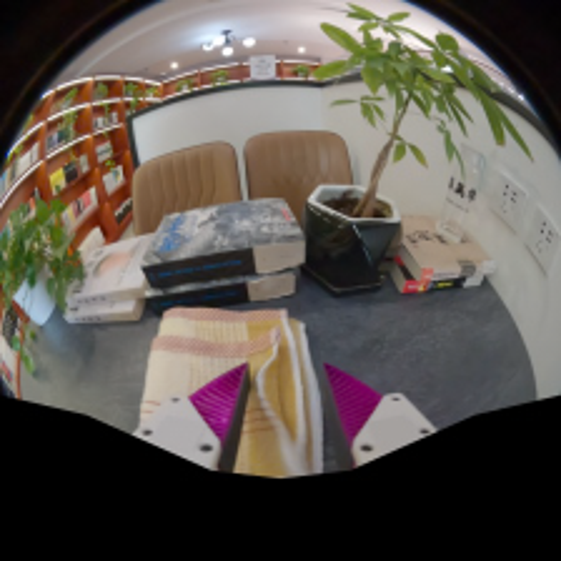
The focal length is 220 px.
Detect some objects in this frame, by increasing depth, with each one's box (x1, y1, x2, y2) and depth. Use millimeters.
- black plant pot: [303, 185, 401, 296]; 255 mm
- thick gray book: [143, 198, 306, 288]; 259 mm
- thick gray book: [145, 270, 298, 313]; 278 mm
- white book: [68, 233, 153, 306]; 286 mm
- brown leather chair: [133, 143, 240, 235]; 642 mm
- brown leather chair: [245, 130, 353, 220]; 755 mm

